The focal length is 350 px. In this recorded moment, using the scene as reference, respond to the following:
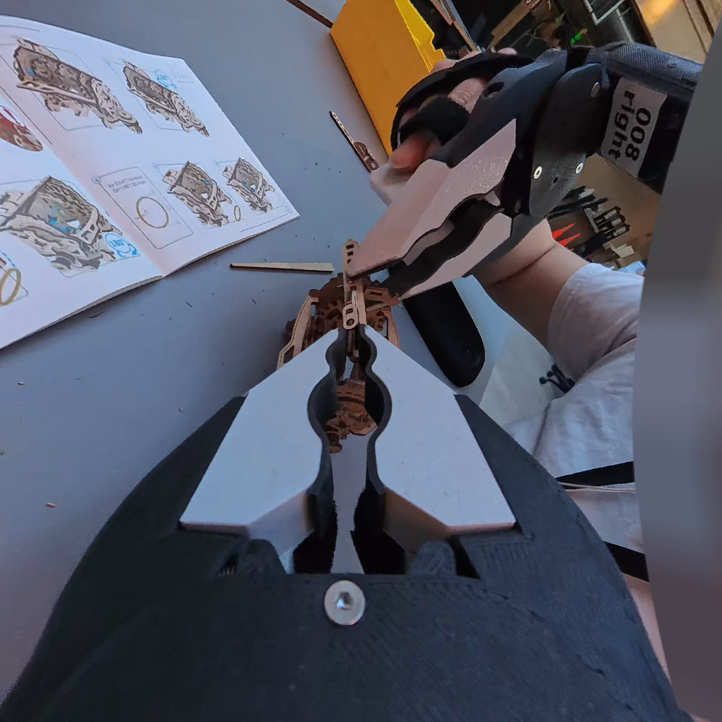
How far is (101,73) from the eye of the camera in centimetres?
20.2

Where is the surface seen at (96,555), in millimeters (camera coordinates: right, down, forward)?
(-46, 34, 59)

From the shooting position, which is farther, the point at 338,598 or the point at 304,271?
the point at 304,271

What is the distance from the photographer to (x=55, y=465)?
13.0 centimetres

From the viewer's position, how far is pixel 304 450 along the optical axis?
0.079 m

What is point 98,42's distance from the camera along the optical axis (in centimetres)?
21.1

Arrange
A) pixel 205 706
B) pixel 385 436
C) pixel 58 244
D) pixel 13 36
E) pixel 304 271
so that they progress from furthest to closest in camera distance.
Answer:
pixel 304 271, pixel 13 36, pixel 58 244, pixel 385 436, pixel 205 706

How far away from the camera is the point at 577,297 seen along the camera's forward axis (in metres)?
0.386

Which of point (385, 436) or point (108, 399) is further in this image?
point (108, 399)

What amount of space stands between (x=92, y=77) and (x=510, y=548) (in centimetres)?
29.8

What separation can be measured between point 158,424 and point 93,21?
267mm

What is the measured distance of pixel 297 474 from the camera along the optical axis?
0.073m

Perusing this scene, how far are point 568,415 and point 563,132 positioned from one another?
25.0cm

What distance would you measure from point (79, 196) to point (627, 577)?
0.405 m

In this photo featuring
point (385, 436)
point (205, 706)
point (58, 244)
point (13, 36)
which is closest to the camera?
point (205, 706)

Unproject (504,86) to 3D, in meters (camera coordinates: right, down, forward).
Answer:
(0.062, -0.118, 0.151)

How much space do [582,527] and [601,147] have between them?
0.734ft

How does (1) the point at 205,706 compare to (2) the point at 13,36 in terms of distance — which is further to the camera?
(2) the point at 13,36

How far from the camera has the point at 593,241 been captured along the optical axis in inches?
194.31

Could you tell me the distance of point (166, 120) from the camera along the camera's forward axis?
230mm

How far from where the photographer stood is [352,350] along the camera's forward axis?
139 millimetres

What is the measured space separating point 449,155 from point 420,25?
66.9cm

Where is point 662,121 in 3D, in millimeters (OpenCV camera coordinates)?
(137, -109, 161)
